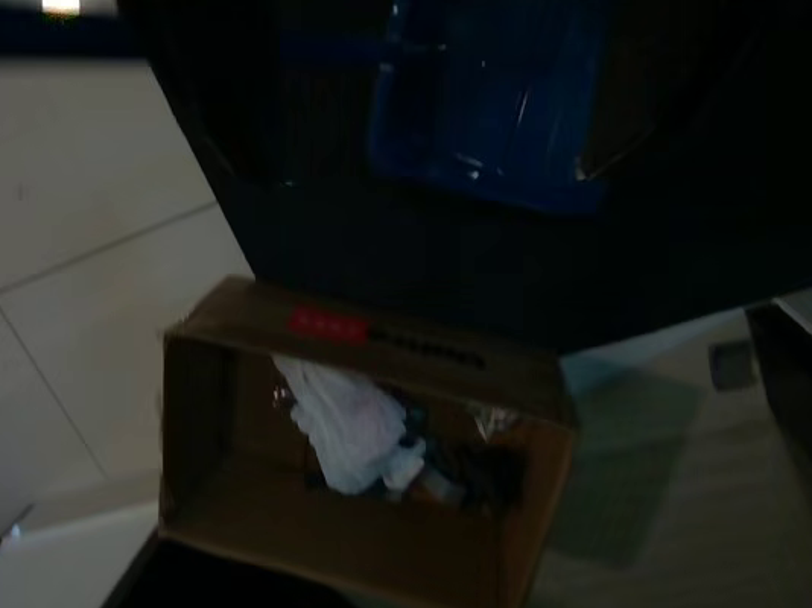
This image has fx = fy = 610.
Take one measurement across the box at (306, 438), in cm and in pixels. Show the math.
Actual size ≈ 41.9 cm
Edges: (165, 405), (557, 499)
Size in the image = √((557 - 165)² + (499 - 405)²) = 403 px
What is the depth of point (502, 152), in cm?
67.3
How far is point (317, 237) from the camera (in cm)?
74.1
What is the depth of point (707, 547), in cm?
80.4
